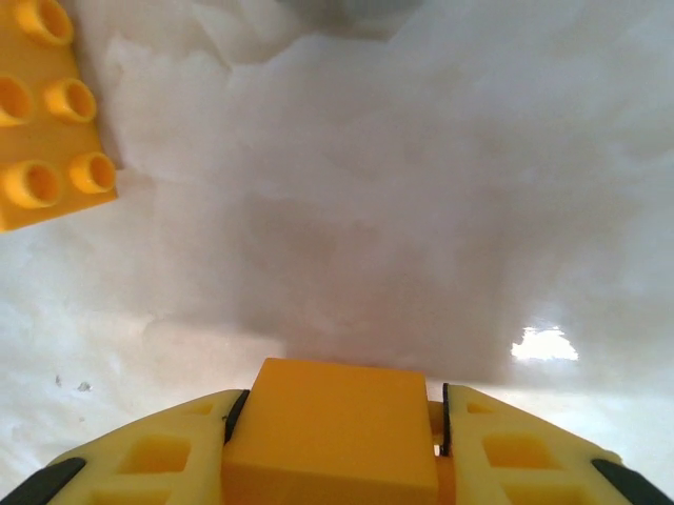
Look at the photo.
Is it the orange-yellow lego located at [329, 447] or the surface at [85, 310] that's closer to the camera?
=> The orange-yellow lego located at [329, 447].
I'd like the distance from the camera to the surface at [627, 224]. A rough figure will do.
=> About 3 inches.
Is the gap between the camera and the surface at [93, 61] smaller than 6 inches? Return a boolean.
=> True
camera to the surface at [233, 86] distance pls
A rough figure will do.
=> About 4 inches.
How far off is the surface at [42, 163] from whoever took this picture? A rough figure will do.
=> About 3 inches.
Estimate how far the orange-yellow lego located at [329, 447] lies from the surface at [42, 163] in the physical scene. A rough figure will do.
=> About 3 inches.
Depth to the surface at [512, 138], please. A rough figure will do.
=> About 3 inches.
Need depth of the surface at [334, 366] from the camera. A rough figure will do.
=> About 4 inches.
